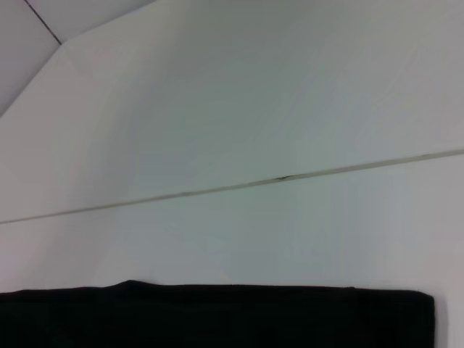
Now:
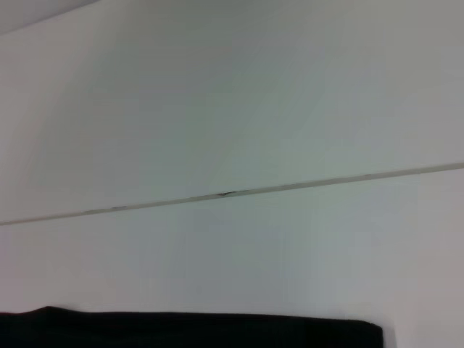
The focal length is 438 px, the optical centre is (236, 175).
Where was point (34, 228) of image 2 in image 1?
[114, 213]
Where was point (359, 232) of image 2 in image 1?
[413, 209]
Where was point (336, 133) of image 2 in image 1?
[390, 116]
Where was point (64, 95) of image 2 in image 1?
[133, 92]
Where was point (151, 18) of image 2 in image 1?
[208, 13]
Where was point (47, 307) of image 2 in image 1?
[129, 280]
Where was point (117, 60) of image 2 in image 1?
[178, 56]
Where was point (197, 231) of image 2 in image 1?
[258, 213]
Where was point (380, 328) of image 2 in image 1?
[432, 297]
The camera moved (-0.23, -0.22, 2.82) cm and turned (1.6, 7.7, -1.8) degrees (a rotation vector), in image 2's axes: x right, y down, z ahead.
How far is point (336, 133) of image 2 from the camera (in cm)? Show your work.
Same point in image 1: (390, 116)
Lens distortion: small
Without the rotation = (390, 116) rotated by (-1.6, -7.7, 1.8) degrees = (328, 134)
Shift in x = 328 - 336 = -8 px, too small to triangulate
Depth ≈ 38.3 cm
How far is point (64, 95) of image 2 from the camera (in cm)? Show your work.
Same point in image 1: (133, 92)
Lens distortion: small
Without the rotation = (133, 92) rotated by (-1.6, -7.7, 1.8) degrees = (72, 97)
Shift in x = 72 - 64 = 8 px, too small to triangulate
Depth ≈ 65.1 cm
